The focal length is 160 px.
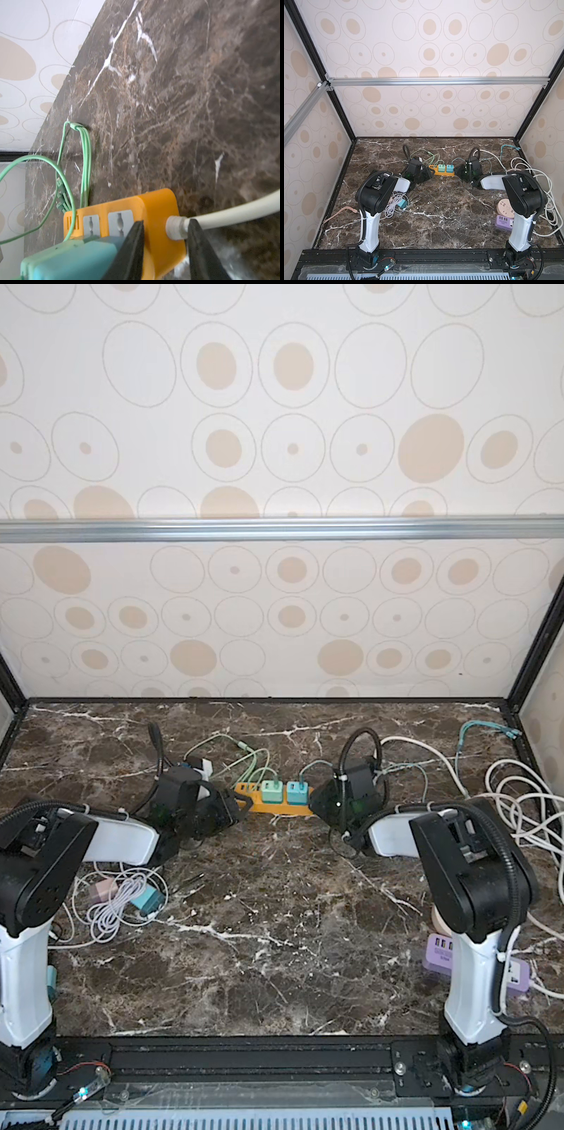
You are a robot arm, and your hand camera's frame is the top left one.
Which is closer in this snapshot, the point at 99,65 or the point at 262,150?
the point at 262,150

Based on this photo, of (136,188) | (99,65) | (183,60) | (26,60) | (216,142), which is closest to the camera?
(216,142)

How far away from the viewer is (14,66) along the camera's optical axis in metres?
0.380

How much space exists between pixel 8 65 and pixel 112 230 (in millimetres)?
410

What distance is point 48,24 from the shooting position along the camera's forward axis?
0.312 metres

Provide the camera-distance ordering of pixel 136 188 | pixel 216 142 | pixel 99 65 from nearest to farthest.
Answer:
pixel 216 142 < pixel 136 188 < pixel 99 65

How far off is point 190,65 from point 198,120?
42mm

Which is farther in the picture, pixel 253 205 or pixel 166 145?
pixel 166 145

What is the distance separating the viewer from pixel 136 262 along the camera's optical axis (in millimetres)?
76

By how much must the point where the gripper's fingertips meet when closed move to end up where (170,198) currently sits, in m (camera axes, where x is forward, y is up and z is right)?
(0.017, 0.010, 0.007)

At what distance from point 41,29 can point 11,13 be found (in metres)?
0.041

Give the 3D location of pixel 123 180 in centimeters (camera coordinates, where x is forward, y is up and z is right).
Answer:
(17.4, -4.1, -1.6)

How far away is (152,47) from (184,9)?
40 mm

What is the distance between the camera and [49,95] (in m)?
0.464

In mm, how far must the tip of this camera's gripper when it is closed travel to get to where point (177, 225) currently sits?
9

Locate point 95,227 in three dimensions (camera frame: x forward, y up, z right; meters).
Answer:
(0.147, -0.072, -0.038)

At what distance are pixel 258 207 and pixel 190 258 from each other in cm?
4.3

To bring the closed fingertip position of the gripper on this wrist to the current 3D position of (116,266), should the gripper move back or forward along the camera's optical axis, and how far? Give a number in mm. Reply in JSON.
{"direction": "back", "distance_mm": 30}

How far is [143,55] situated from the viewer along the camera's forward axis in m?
0.161

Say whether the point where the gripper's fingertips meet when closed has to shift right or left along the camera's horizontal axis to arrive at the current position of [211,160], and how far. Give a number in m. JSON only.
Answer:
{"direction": "right", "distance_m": 0.032}

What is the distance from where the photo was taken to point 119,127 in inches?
7.41

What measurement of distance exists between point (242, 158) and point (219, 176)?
0.018 meters

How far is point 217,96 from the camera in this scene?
9.7cm

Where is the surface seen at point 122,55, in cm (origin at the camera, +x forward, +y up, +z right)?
(19.2, 9.4, -1.9)

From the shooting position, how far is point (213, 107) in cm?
9.8

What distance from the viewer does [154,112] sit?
143 mm

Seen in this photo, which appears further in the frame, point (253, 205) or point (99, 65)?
point (99, 65)
